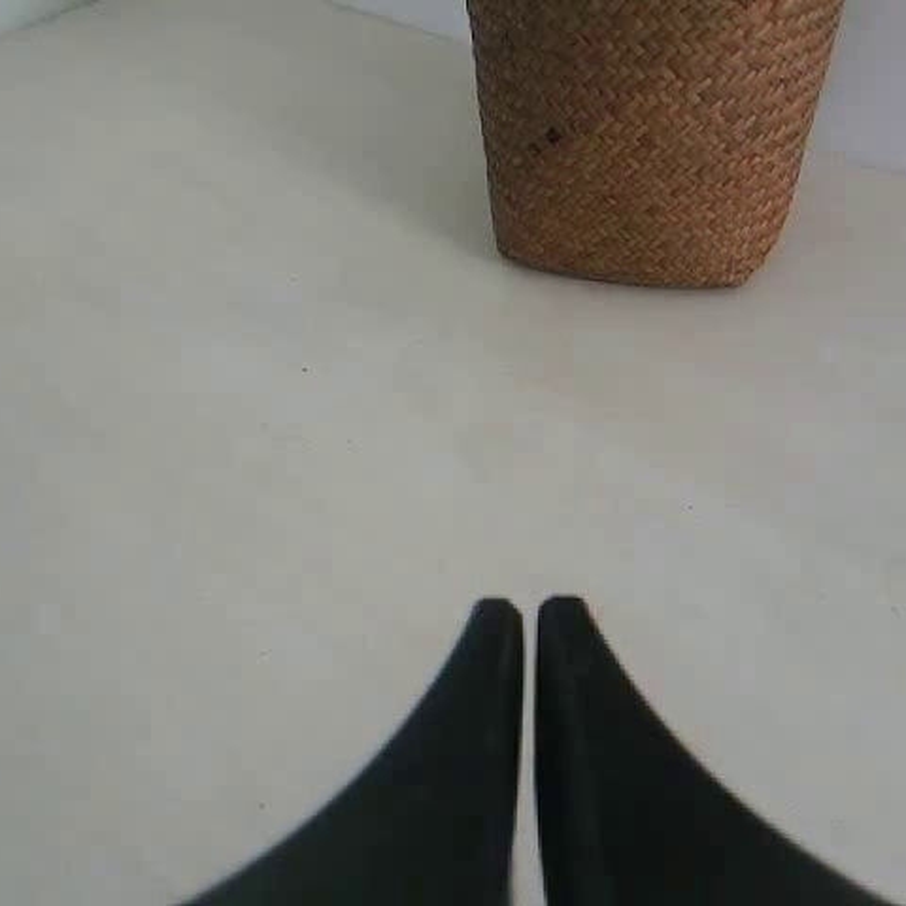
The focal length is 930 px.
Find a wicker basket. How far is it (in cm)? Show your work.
Pixel: (646, 123)
Opposite edges: (486, 143), (805, 143)
Apparent span = 805 − 486 = 319 px
Real span ≈ 18.5 cm
Distance = focal length × real span ÷ apparent span = 930 × 18.5 ÷ 319 = 53.9 cm
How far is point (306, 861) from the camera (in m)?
0.063
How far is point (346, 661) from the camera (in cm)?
40.2
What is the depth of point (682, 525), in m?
0.447
